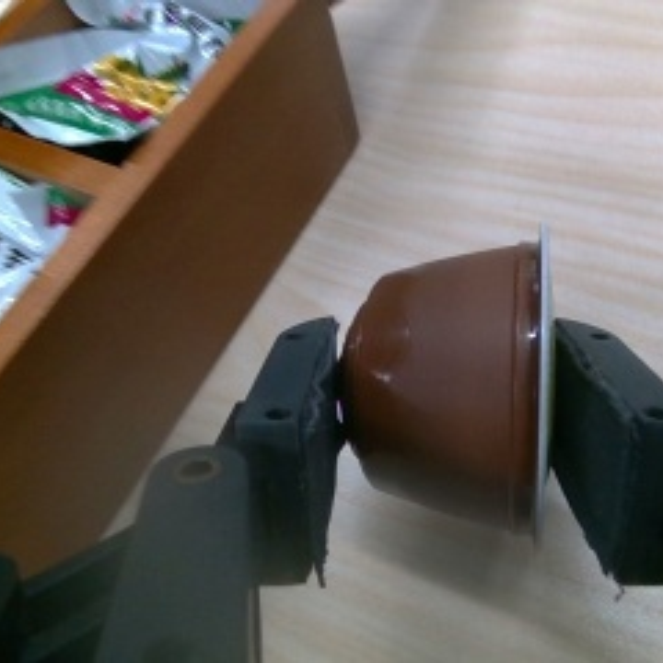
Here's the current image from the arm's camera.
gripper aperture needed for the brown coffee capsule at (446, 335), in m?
0.029 meters
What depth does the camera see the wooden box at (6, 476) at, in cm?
10.3 centimeters
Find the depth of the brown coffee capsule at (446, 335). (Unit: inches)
3.4 inches
